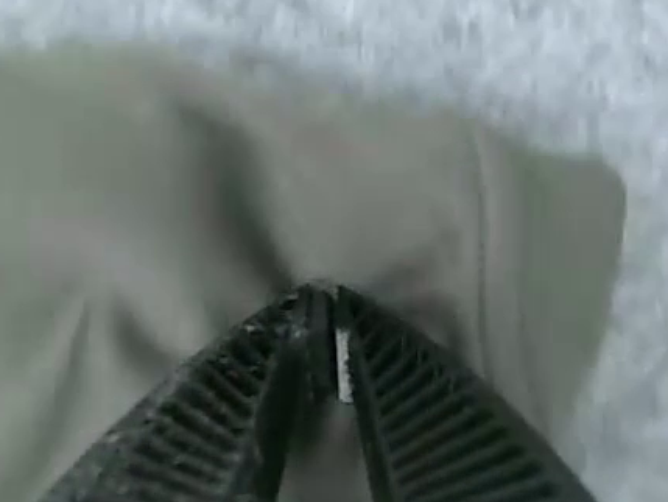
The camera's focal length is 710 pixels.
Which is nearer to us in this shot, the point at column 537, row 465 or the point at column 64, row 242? The point at column 537, row 465.
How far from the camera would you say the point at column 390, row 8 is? Somewhere near 120 mm.
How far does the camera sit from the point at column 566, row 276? Depth: 132 mm.
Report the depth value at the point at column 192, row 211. 127 mm, roughly.
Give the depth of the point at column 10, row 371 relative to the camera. It's roughly 132 mm from the lens.
